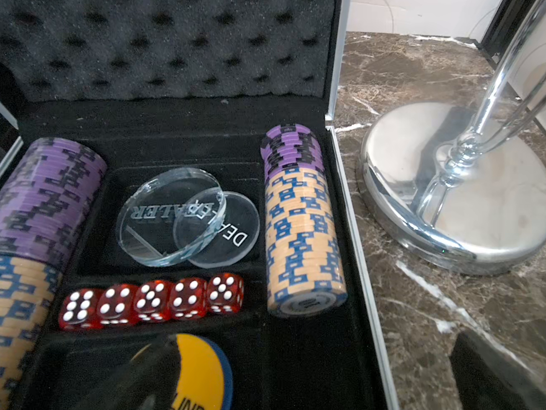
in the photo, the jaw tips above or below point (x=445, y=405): above
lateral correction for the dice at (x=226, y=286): left
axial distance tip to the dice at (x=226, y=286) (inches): 2
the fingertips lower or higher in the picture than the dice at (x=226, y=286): lower
